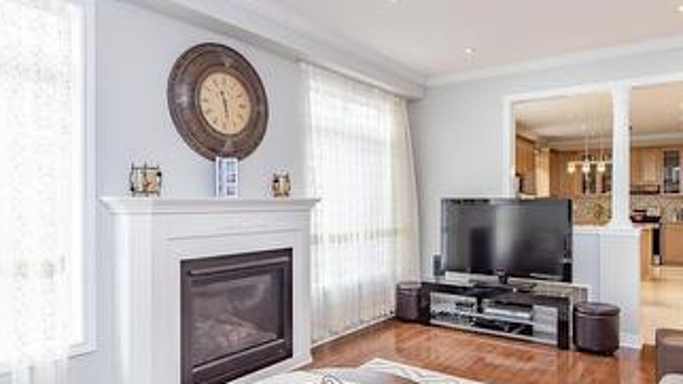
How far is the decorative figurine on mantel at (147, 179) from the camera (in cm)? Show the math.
Edges: (128, 179), (162, 179)
True span ≈ 20.3 cm
Apparent span = 162 - 128 = 34 px
Focal length ≈ 490 px
Distance from the camera = focal length * true span / apparent span = 490 * 20.3 / 34 = 292.6 cm
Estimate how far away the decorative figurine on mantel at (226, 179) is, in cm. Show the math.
Edges: (226, 156), (226, 198)
True span ≈ 29.0 cm
Apparent span = 198 - 156 = 42 px
Distance from the camera = focal length * true span / apparent span = 490 * 29.0 / 42 = 338.3 cm
